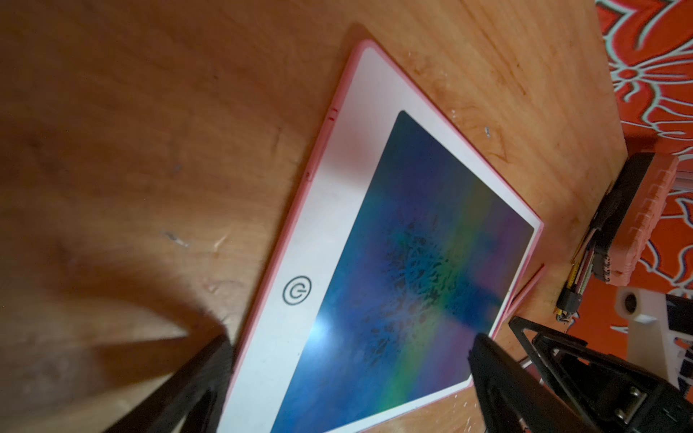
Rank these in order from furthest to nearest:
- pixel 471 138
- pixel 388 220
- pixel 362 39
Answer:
pixel 471 138 → pixel 388 220 → pixel 362 39

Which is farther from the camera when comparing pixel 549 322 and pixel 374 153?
pixel 549 322

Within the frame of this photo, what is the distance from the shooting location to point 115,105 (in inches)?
2.38

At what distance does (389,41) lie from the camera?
10.0 cm

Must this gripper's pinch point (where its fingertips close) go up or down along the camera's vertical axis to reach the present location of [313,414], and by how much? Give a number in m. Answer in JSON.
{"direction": "down", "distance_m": 0.053}

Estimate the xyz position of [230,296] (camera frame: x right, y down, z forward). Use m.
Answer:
(-0.044, 0.030, 0.091)

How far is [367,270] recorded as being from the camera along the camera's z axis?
0.12 meters

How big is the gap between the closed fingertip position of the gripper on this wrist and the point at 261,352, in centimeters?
3.8

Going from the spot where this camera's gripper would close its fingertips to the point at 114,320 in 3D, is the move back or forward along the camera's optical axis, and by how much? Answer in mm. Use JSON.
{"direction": "back", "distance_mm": 23}

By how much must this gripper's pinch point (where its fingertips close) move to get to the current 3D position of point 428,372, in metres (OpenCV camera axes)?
(0.067, 0.077, 0.109)

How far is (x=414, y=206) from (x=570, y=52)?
202 millimetres

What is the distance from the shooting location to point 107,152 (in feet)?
0.20

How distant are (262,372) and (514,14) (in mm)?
224

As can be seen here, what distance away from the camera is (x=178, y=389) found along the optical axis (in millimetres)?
70

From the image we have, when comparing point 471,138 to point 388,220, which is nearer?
point 388,220

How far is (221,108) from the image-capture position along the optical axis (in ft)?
0.24

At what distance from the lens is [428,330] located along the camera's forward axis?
0.597 feet

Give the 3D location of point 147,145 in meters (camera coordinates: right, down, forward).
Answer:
(-0.055, -0.017, 0.066)

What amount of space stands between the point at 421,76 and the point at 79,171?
125 millimetres

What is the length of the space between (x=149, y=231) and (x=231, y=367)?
0.06m

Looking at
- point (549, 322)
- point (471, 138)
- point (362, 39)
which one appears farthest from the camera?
point (549, 322)

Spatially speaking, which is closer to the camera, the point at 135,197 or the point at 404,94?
the point at 135,197

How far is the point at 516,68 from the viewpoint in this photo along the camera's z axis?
160 millimetres

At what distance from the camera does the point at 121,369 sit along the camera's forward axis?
77mm

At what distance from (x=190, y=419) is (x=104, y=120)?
0.292 feet

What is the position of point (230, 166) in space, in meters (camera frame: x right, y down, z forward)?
(-0.038, -0.013, 0.079)
